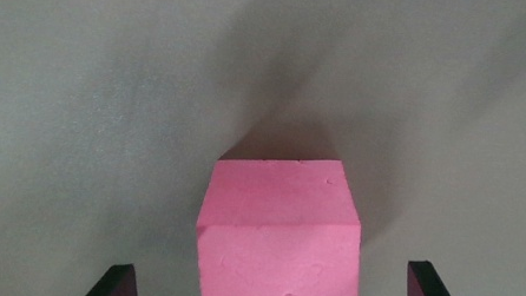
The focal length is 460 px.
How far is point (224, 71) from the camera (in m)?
0.203
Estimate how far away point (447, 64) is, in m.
0.205
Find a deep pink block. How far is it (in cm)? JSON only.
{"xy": [280, 257], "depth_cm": 15.4}
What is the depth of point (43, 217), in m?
0.222
